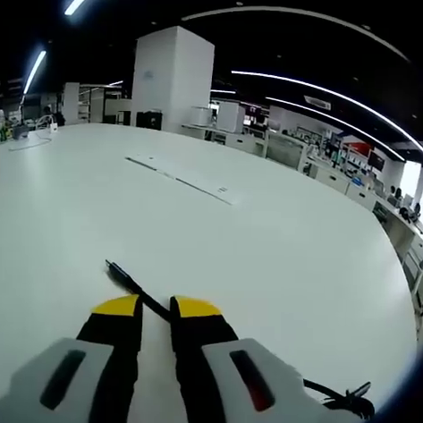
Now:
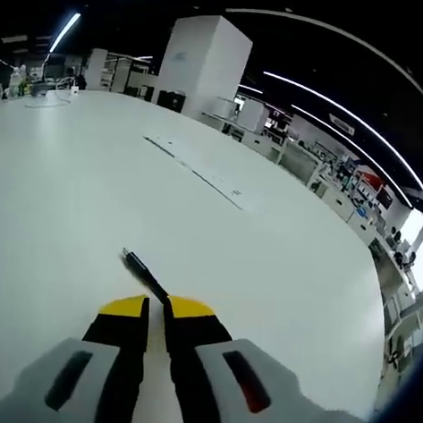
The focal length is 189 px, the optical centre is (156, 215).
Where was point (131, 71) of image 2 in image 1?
[106, 99]
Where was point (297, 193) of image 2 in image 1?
[286, 178]
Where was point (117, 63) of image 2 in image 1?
[91, 94]
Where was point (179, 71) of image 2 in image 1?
[150, 90]
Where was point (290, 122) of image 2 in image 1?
[268, 114]
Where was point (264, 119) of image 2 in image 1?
[242, 117]
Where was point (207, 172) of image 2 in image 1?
[190, 177]
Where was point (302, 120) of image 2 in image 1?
[279, 109]
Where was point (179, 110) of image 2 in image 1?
[158, 128]
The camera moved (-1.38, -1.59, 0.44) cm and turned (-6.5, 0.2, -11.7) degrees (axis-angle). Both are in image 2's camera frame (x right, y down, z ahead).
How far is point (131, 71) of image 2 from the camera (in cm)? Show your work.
In image 1: (106, 99)
Lens distortion: too large to triangulate
Depth by eye ≈ 492.0 cm
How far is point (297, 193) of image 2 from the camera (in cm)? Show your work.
In image 1: (286, 178)
Lens distortion: too large to triangulate
Depth by eye ≈ 46.3 cm
